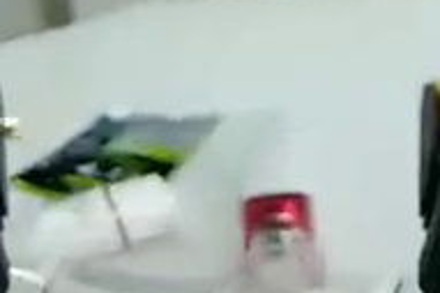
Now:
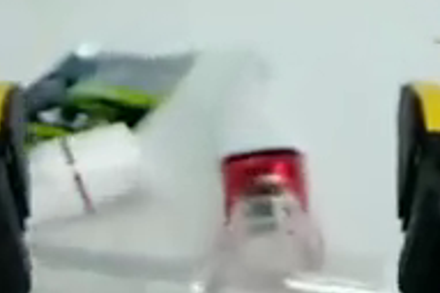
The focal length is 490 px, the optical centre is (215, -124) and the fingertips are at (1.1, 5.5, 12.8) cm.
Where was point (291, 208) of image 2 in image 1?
[299, 239]
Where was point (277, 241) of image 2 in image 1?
[287, 265]
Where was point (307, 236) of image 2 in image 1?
[312, 260]
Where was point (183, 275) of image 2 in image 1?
out of view
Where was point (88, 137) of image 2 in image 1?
[124, 186]
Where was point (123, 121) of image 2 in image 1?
[154, 172]
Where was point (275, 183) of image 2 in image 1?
[286, 220]
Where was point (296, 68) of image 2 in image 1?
[316, 129]
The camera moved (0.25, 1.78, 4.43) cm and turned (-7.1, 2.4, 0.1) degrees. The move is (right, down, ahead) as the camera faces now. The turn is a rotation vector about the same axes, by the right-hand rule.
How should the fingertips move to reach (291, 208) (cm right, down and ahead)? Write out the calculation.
In image 1: (299, 239)
Lens distortion: too large to triangulate
Depth by eye ≈ 15.4 cm
Right of the camera ≈ 2.9 cm
Down from the camera ≈ 12.7 cm
From the fingertips = (right, down, depth) − fingertips = (2.9, 12.7, 15.4) − (1.1, 5.5, 12.8) = (1.8, 7.2, 2.6) cm
Between the fingers? no
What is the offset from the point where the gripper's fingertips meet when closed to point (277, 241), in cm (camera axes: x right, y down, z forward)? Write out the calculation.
In image 1: (287, 265)
Lens distortion: too large to triangulate
Depth by eye ≈ 14.3 cm
Right of the camera ≈ 2.3 cm
Down from the camera ≈ 13.5 cm
From the fingertips = (right, down, depth) − fingertips = (2.3, 13.5, 14.3) − (1.1, 5.5, 12.8) = (1.2, 8.0, 1.5) cm
Between the fingers? no
